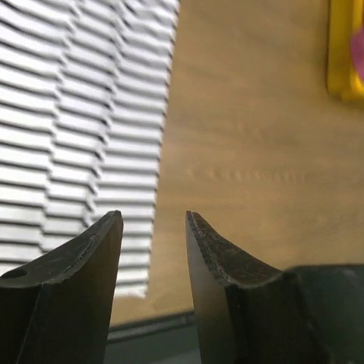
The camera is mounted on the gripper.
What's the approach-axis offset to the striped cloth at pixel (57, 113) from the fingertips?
16.9 centimetres more.

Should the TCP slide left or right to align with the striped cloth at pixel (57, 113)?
Left.

